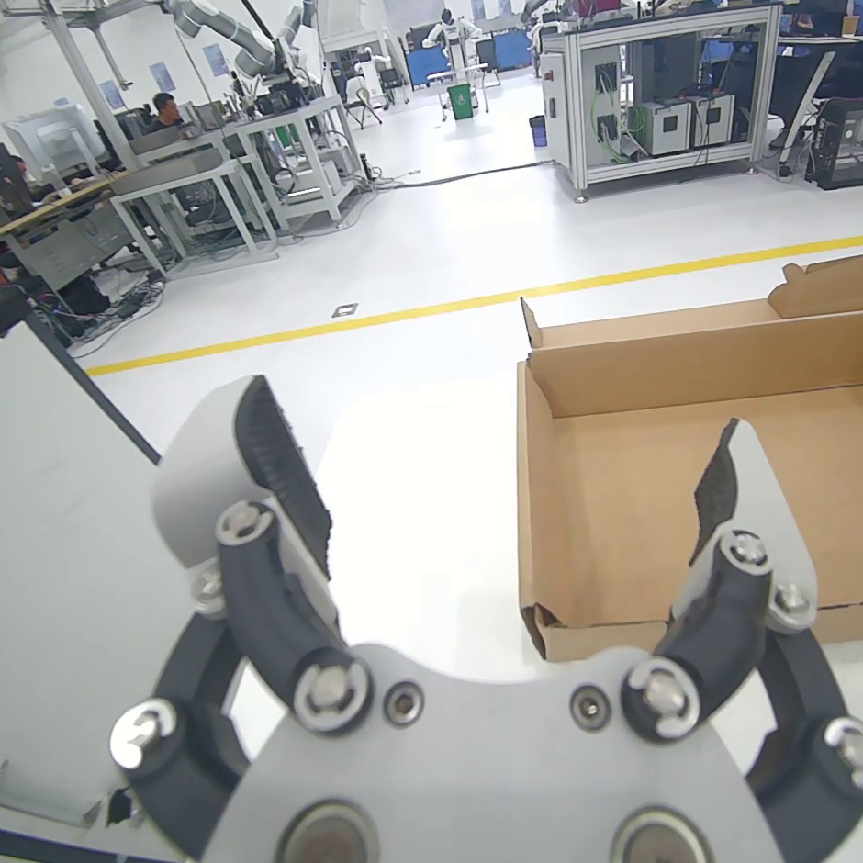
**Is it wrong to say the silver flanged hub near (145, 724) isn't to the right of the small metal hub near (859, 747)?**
No

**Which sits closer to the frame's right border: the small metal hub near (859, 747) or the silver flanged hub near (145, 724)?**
The small metal hub

